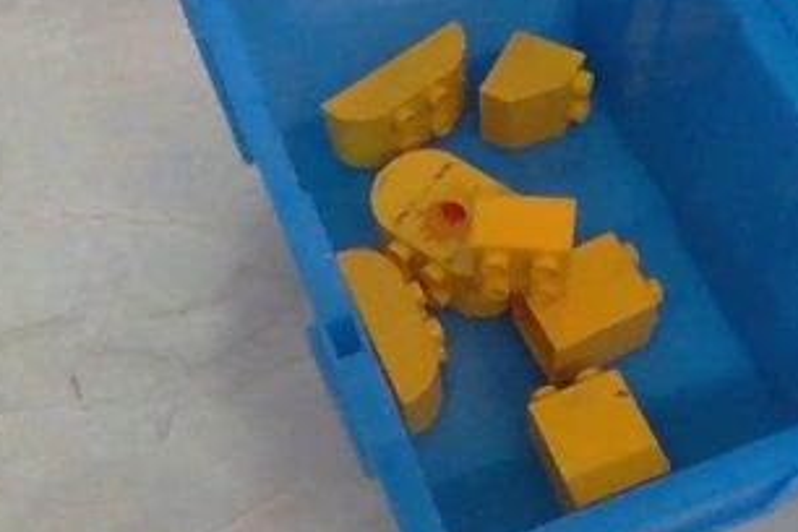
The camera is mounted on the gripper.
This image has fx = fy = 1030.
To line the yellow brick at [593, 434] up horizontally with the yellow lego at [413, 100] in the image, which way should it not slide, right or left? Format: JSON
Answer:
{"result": "right"}
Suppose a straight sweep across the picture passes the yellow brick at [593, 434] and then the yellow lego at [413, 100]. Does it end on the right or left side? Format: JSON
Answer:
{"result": "left"}
